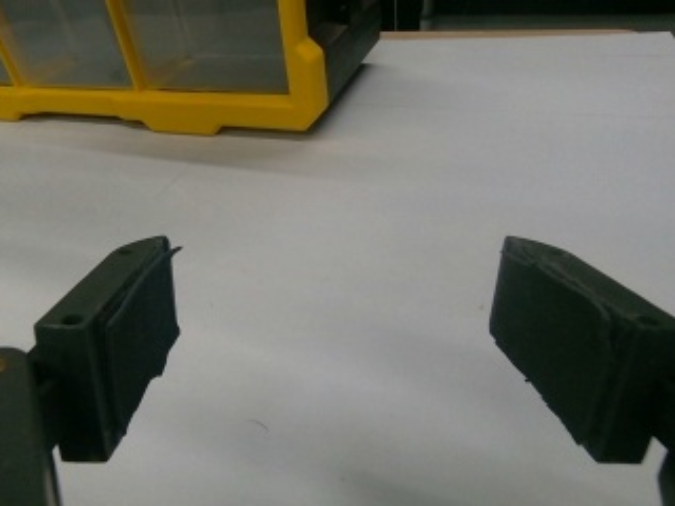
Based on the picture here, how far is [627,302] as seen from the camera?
0.245ft

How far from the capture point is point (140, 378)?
0.258 ft

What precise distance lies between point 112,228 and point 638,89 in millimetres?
327

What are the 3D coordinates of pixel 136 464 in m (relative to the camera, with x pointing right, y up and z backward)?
(-0.062, -0.065, -0.134)

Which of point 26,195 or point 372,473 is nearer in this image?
point 372,473

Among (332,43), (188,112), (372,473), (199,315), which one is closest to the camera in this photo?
(372,473)

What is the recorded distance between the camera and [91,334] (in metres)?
0.065

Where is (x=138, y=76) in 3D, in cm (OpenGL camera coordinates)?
(-13.5, 12.0, -29.9)

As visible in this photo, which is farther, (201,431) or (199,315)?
(199,315)

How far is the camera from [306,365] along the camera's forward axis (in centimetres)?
16.0

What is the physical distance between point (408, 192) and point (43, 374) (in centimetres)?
19.5

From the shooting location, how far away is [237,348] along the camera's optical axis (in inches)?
6.58

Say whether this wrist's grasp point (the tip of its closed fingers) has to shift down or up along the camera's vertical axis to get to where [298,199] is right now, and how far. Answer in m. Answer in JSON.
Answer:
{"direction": "up", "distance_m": 0.034}

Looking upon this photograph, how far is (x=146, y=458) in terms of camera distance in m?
0.136

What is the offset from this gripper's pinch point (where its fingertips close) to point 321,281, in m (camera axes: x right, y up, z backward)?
(-0.006, -0.005, -0.079)

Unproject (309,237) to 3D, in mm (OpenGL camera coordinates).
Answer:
(-14, 7, -214)

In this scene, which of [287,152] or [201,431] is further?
[287,152]

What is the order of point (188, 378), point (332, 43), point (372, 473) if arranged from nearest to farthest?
point (372, 473), point (188, 378), point (332, 43)

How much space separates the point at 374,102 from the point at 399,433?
0.789ft

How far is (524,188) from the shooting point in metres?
0.232

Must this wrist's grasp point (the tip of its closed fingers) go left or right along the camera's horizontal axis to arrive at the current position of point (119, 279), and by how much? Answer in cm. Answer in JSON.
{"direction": "left", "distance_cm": 3.7}

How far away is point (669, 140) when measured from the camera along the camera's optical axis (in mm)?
256

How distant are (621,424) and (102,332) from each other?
80mm

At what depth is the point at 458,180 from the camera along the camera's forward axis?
0.792 ft

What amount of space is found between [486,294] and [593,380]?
10.8cm

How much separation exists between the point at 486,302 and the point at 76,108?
317 mm

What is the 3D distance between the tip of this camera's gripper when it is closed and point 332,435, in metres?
0.057
